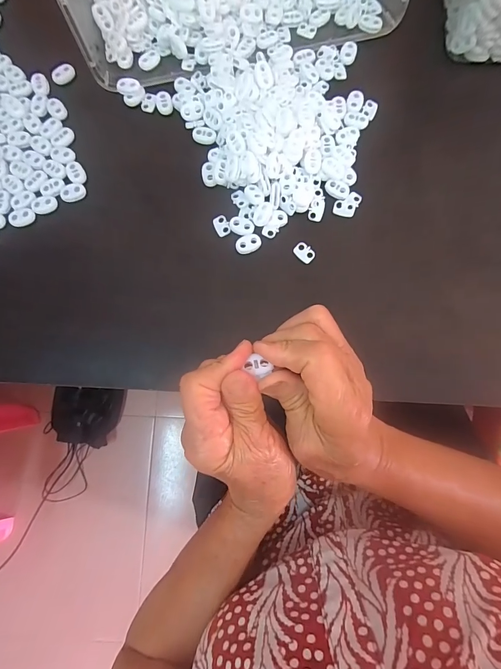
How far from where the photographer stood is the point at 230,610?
230 millimetres

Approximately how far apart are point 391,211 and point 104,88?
11.57 inches

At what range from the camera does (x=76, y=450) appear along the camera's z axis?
3.194 ft

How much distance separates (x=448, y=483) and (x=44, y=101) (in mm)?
480

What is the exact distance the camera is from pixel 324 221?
0.991 feet

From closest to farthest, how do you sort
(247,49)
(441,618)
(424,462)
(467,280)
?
(441,618) < (424,462) < (467,280) < (247,49)

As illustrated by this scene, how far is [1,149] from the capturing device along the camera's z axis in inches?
12.30

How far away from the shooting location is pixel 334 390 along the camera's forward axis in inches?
7.34

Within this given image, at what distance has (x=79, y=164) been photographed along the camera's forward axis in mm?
314

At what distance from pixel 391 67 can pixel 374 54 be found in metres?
0.022

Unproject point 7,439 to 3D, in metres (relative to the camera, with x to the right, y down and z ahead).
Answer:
(-0.672, 0.290, 0.928)

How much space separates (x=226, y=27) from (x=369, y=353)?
327 millimetres

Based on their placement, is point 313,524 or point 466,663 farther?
point 313,524

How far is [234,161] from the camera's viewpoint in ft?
0.964

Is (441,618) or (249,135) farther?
(249,135)

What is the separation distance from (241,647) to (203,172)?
0.355 meters

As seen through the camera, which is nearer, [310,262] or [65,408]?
[310,262]

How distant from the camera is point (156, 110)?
32.4 centimetres

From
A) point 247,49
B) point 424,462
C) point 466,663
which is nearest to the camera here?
point 466,663

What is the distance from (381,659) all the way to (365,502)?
0.138 metres

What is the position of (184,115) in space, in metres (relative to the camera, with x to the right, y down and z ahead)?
(-0.062, -0.205, 0.315)

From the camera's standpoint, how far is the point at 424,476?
9.22 inches

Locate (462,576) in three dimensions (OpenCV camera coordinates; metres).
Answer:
(0.128, 0.146, 0.203)
